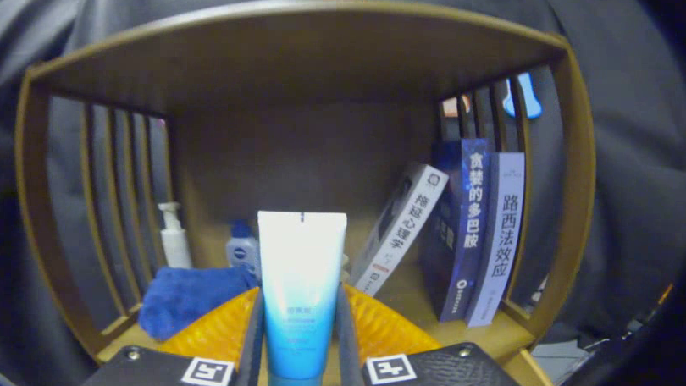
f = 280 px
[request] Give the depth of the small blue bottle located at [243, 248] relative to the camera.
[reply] 17.4 inches.
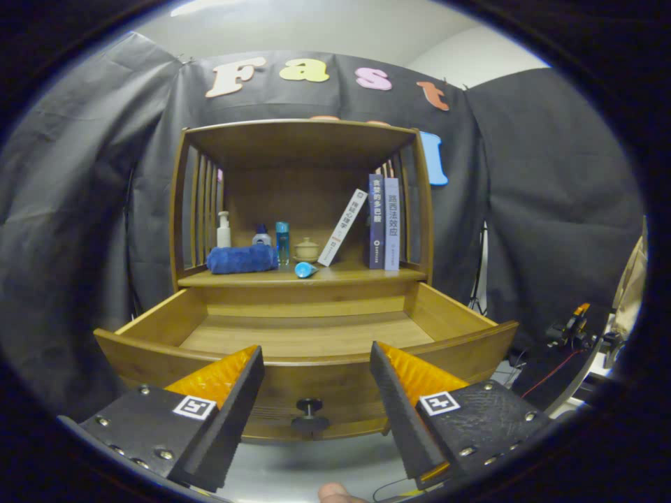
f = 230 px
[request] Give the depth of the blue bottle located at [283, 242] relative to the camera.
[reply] 26.7 inches.
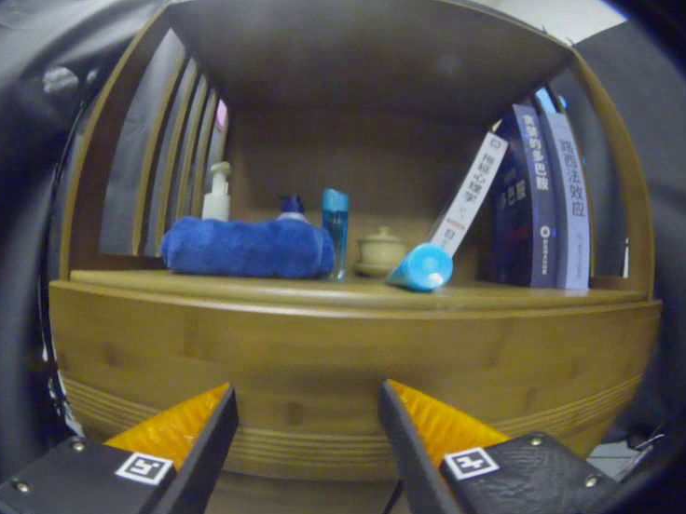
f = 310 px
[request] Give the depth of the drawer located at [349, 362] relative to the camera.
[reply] 6.0 inches.
